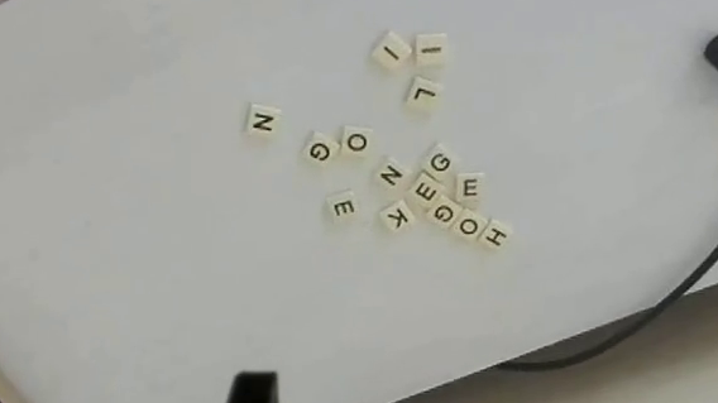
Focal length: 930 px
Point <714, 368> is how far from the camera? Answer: About 66.5 centimeters
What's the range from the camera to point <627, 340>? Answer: About 70.8 centimeters
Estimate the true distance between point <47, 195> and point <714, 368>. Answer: About 47.8 centimeters
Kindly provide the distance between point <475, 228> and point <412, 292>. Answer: About 6.3 centimeters
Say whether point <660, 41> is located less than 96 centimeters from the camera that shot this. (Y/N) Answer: Y
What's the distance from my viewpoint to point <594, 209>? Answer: About 61.3 centimeters
